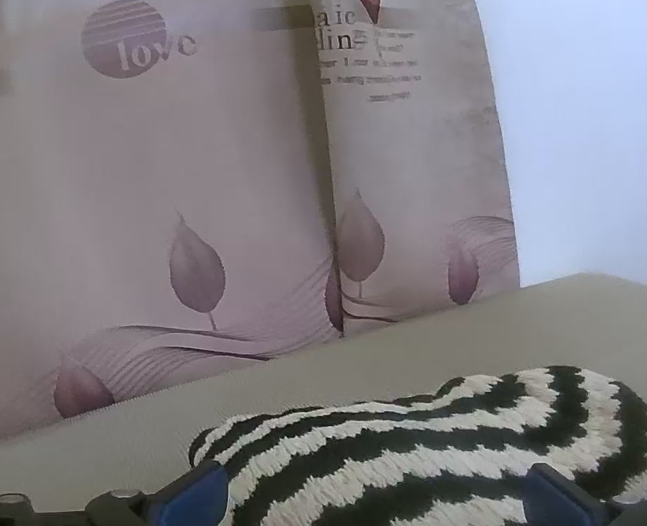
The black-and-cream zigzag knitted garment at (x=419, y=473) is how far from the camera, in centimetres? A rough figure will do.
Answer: 20 cm
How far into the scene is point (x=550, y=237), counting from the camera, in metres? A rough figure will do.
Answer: 0.66 m
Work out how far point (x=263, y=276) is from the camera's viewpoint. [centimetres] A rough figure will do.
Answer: 52 cm
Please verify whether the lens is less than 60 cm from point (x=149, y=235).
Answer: yes
